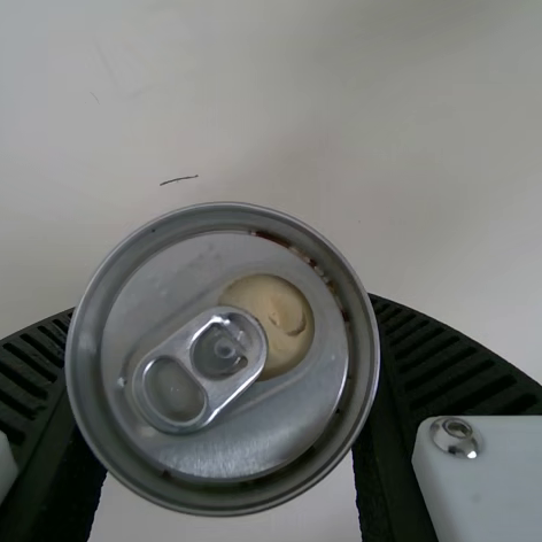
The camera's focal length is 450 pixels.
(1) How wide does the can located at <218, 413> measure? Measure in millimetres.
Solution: approx. 60mm
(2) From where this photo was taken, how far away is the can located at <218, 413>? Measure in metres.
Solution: approx. 0.083m
